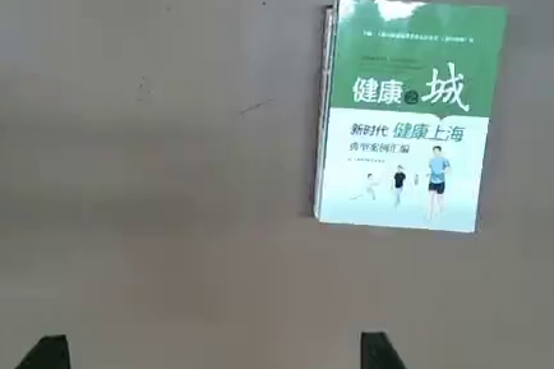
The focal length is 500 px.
Q: how wide would u say the book is
A: 18.0 cm
